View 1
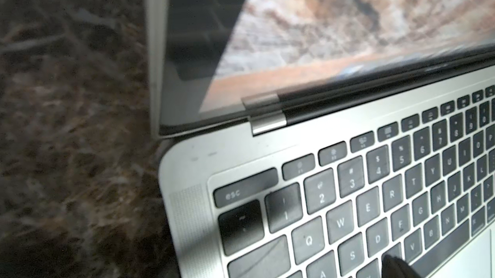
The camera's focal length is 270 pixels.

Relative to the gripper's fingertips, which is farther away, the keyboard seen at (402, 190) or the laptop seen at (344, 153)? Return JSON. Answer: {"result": "keyboard"}
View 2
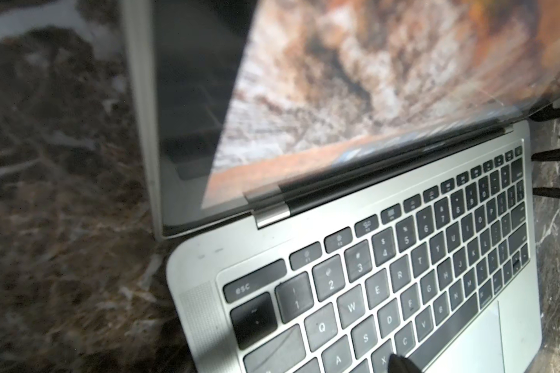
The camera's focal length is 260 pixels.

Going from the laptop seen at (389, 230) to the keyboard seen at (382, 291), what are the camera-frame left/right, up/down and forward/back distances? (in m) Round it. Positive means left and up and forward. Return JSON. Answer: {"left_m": 0.00, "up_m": -0.03, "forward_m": 0.00}
